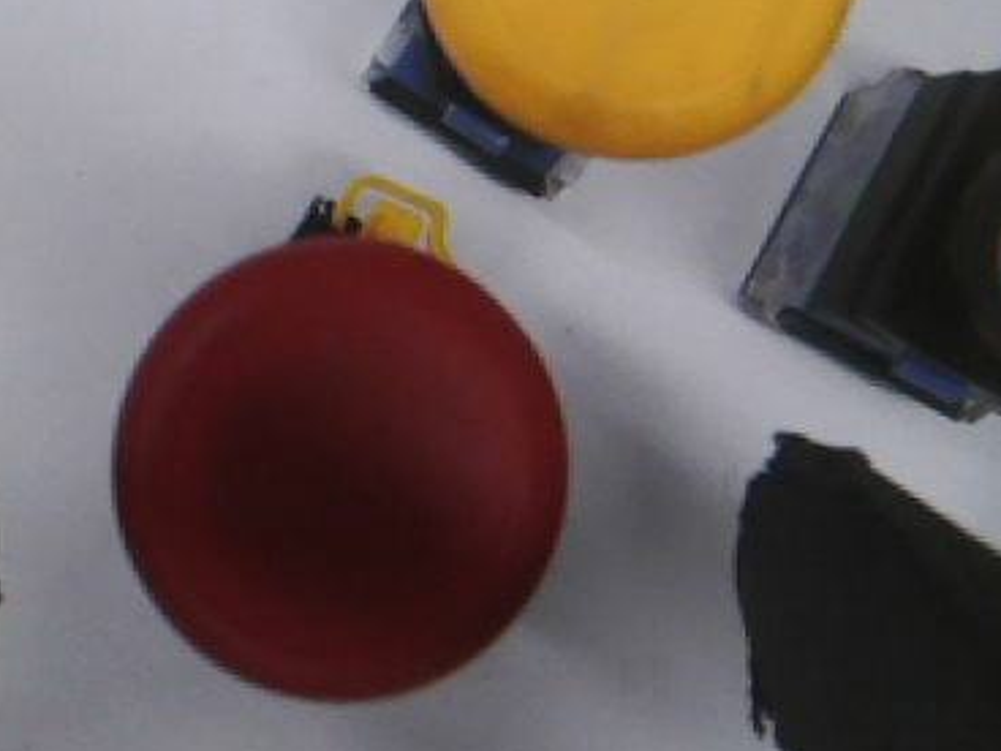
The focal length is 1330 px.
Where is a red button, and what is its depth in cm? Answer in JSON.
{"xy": [344, 463], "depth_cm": 11.1}
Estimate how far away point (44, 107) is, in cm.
18.5
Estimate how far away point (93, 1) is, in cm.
18.5
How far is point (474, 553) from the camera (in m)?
0.112
